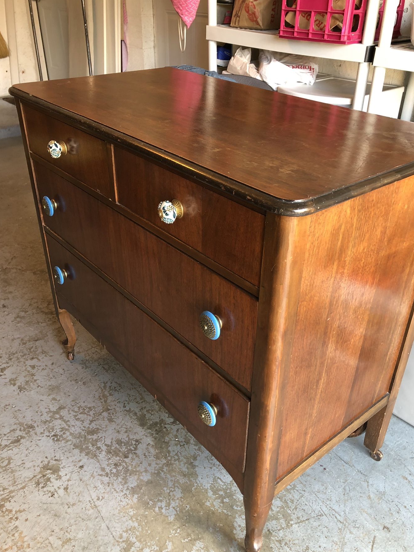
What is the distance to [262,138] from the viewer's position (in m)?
0.88

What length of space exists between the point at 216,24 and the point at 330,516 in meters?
1.95

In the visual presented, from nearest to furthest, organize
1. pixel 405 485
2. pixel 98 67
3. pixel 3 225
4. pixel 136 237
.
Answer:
pixel 136 237 → pixel 405 485 → pixel 3 225 → pixel 98 67

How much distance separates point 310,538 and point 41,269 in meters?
1.67

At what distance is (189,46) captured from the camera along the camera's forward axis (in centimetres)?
286

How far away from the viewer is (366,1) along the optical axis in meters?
1.49

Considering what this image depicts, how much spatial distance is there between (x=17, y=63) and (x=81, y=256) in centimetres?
420

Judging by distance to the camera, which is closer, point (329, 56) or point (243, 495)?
point (243, 495)

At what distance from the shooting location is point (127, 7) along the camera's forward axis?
123 inches

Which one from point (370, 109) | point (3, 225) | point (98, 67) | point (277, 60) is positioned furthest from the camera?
point (98, 67)

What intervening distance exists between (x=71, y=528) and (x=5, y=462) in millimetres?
300

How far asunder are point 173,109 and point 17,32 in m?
4.33

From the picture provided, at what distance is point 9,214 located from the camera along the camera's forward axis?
2.77 m

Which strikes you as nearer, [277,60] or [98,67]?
[277,60]

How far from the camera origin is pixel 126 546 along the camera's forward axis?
1.09 meters

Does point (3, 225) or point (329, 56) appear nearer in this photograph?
point (329, 56)

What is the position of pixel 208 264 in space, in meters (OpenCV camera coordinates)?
(0.00, -0.02, 0.82)

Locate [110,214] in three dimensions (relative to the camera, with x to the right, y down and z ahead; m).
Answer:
(-0.22, -0.14, 1.07)

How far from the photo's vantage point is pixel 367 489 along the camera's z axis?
47.7 inches

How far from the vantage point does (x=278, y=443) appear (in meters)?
0.88

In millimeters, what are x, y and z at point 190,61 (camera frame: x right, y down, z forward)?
(-102, -1297, 2890)

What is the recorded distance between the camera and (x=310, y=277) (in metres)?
0.73

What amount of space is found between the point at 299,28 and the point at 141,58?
6.00 feet
